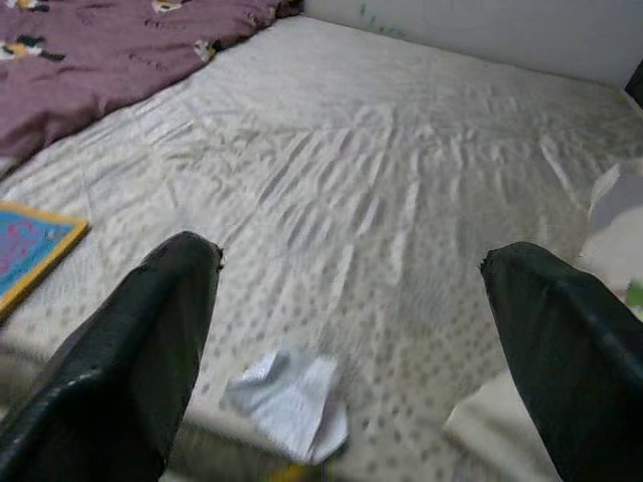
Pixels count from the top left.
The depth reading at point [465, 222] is 62.0 cm.
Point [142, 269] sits 7.4 cm from the camera.
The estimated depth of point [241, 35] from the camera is 110.0 cm.
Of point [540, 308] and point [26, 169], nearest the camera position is point [540, 308].
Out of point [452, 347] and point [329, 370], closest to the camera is point [329, 370].
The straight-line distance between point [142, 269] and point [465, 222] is 60.1 cm.
